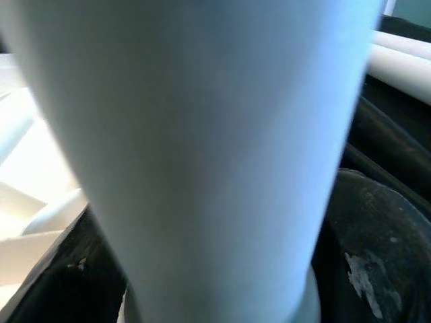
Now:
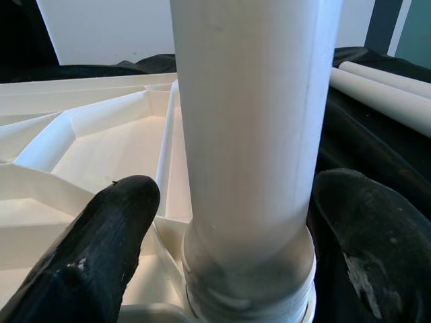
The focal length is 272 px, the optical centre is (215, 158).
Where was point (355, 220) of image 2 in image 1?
on the gripper
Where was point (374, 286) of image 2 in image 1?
on the gripper
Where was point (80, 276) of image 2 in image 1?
on the gripper
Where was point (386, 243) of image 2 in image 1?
on the gripper
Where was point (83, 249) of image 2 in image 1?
on the gripper
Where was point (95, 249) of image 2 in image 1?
on the gripper
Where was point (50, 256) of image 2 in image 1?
on the gripper
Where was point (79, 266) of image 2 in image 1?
on the gripper
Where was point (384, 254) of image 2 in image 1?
on the gripper
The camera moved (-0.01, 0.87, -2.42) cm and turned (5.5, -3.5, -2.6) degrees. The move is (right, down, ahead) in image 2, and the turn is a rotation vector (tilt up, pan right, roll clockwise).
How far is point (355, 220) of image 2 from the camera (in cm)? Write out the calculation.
In image 1: it moves with the camera, so can't triangulate
Depth by eye ≈ 7.4 cm
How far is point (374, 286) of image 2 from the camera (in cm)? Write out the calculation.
In image 1: it moves with the camera, so can't triangulate
Depth by eye ≈ 6.6 cm
